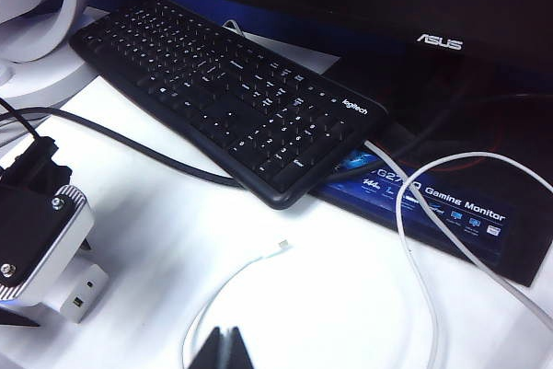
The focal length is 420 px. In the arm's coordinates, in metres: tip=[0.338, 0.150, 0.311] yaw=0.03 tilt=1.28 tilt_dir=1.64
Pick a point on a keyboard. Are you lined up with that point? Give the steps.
Keyboard: pixel (232, 96)
Where the gripper would land if lowered straight down: below the picture
Error right in the picture ~ -0.056 m
Error up in the picture ~ 0.321 m
Picture right, in the arm's axes = (cos(yaw), sin(yaw)) = (cos(0.03), sin(0.03)) = (1.000, 0.030)
Picture up, in the arm's axes = (-sin(yaw), cos(yaw)) = (-0.030, 1.000)
Move = error right * picture right + error up * picture up = -0.056 * (1.000, 0.030) + 0.321 * (-0.030, 1.000) = (-0.066, 0.319) m
New position = tip + move = (0.338, 0.150) + (-0.066, 0.319) = (0.272, 0.469) m
Length of the move = sqrt((-0.066)**2 + 0.319**2) = 0.326 m
Lined up (within 0.02 m)? 0.326 >= 0.02, so no
